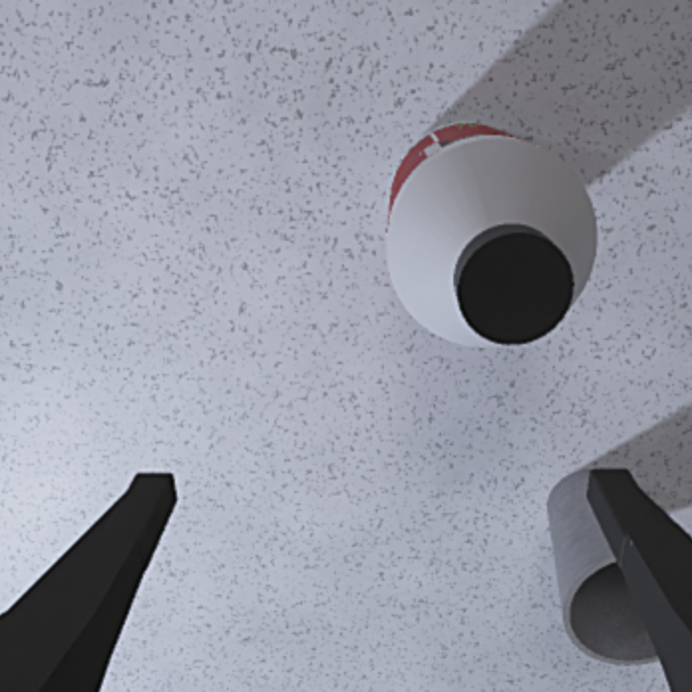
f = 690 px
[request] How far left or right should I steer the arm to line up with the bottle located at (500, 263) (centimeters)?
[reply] Right by 3.0 centimeters.
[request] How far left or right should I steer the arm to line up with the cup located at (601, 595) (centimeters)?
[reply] Right by 11.8 centimeters.
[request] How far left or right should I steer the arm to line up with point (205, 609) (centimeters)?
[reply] Left by 10.8 centimeters.
